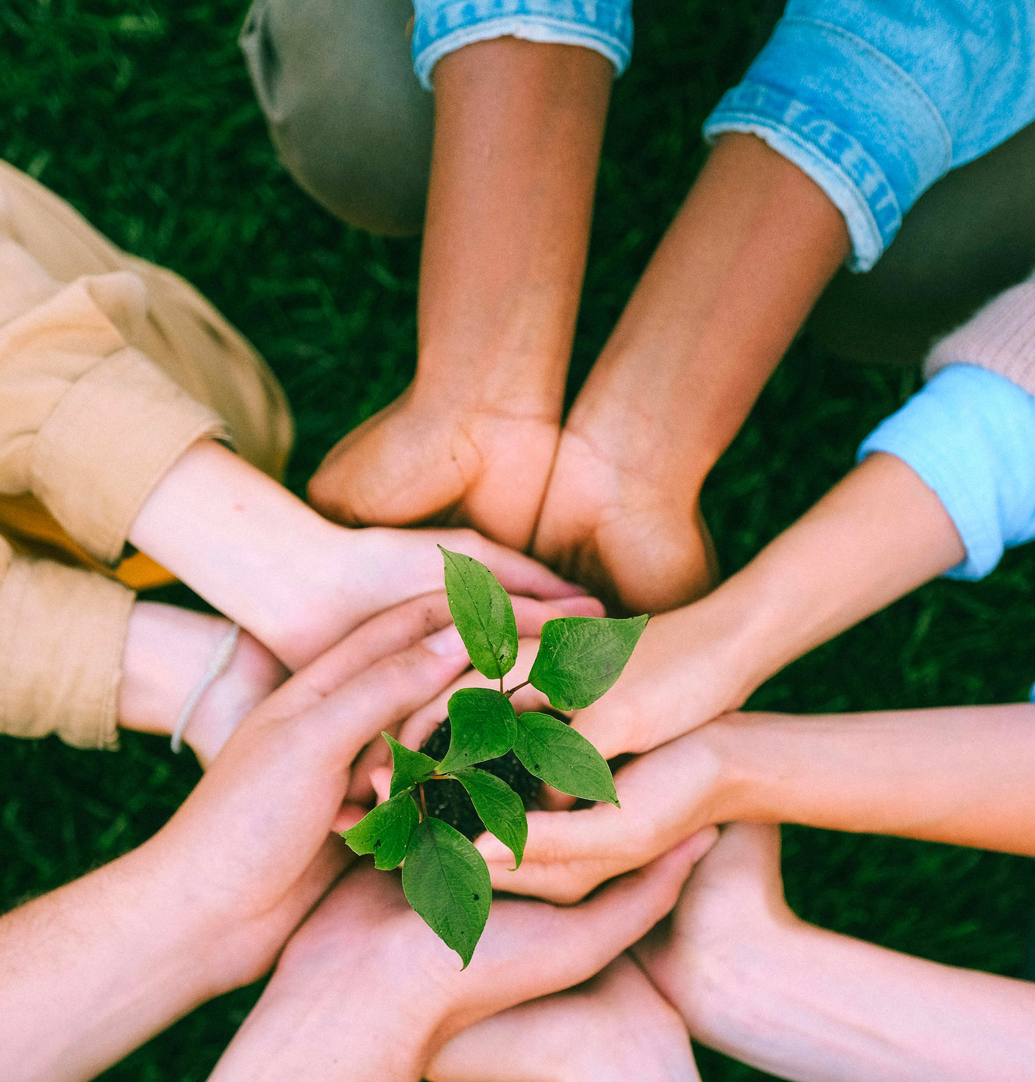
the white drawstring cord @ (x=206, y=683)–the rolled denim cuff @ (x=843, y=125) distance (centimetres): 47
